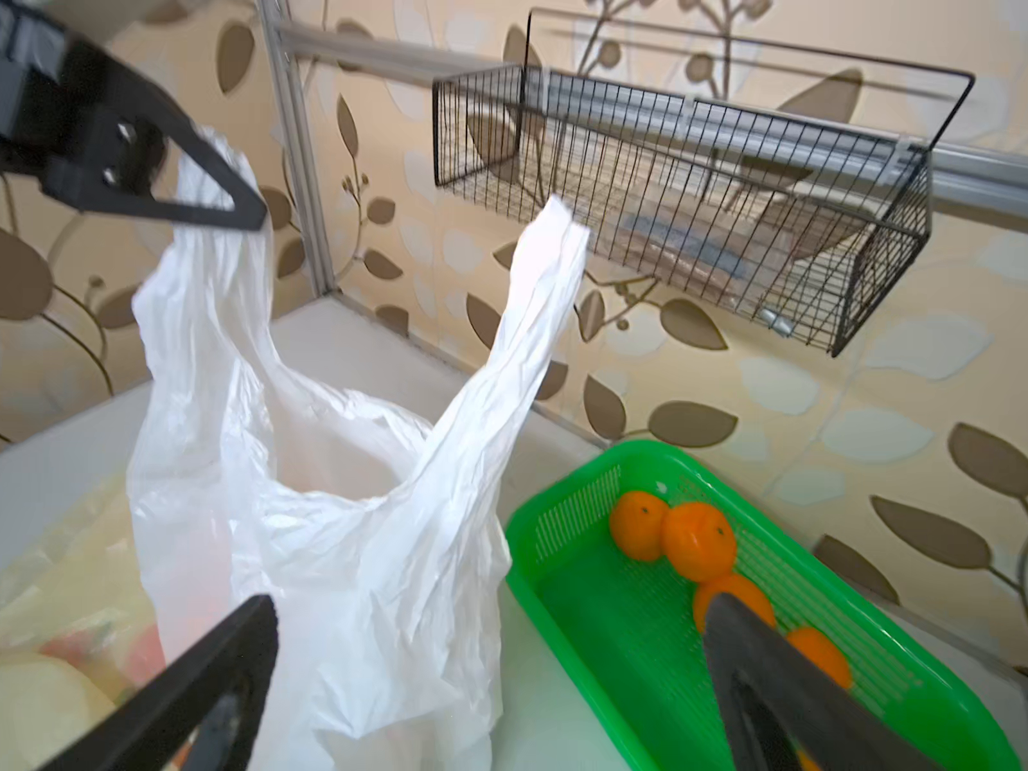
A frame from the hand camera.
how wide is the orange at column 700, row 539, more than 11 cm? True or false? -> false
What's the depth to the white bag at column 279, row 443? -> 30.2 cm
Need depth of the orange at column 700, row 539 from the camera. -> 44.6 cm
